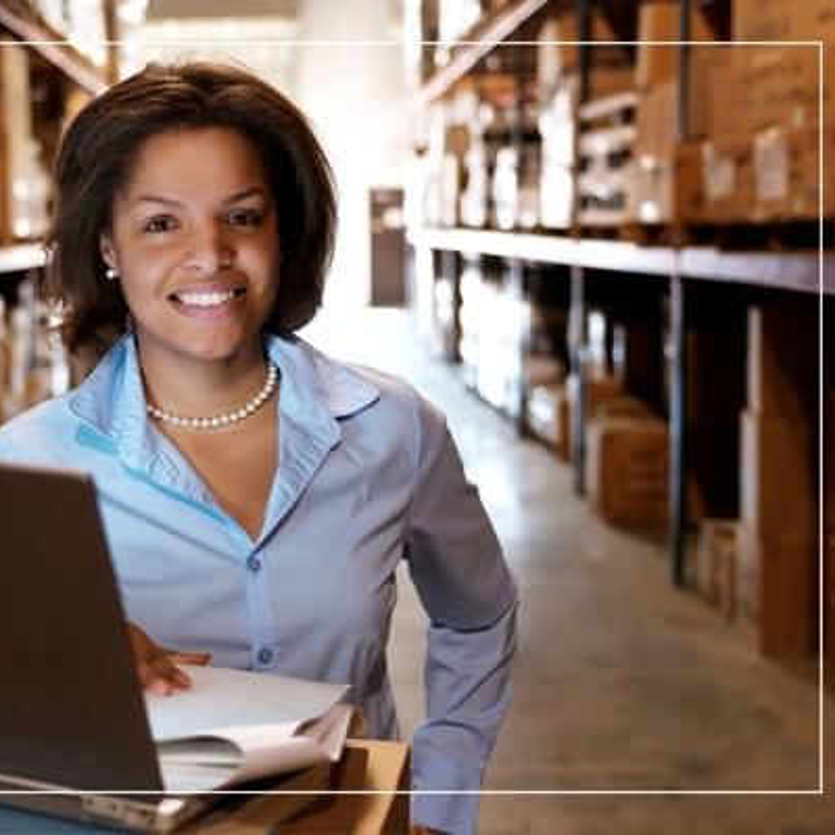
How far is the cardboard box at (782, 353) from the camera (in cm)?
400.0
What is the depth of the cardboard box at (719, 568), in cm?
444.5
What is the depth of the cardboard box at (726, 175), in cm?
404.7
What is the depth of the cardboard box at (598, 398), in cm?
620.3
